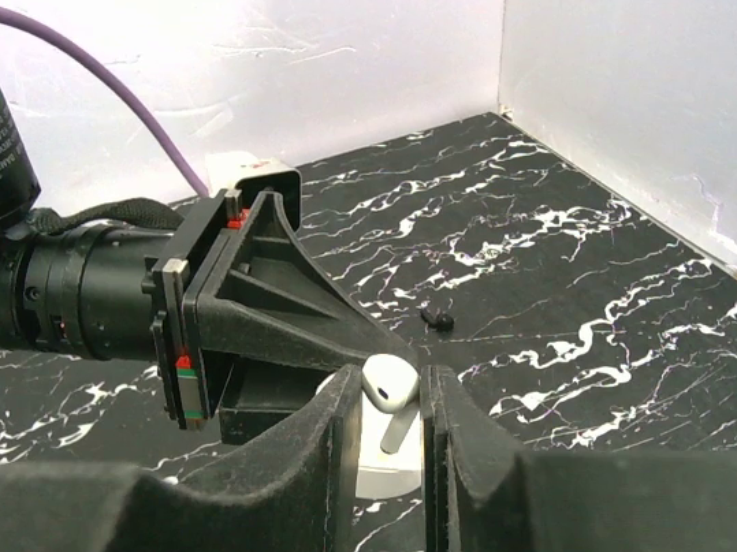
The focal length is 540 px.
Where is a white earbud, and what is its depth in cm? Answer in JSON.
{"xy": [389, 376], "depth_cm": 14.4}
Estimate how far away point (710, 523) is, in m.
0.031
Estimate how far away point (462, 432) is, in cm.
9.8
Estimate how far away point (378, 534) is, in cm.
34.1
